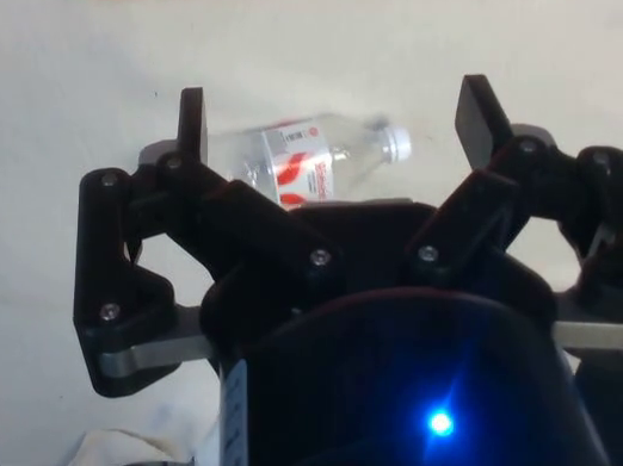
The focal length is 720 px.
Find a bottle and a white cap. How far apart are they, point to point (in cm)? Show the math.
Bottle: at (314, 160), depth ≈ 58.7 cm
White cap: at (399, 140), depth ≈ 60.7 cm
Gap across the image ≈ 7.5 cm
Depth gap = 60.7 - 58.7 = 2.0 cm
Straight-line distance = √(gap across the image² + depth gap²) = √(7.5² + 2.0²) = 7.8 cm
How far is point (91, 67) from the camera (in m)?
0.56
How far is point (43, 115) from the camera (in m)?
0.59
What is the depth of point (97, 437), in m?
0.94
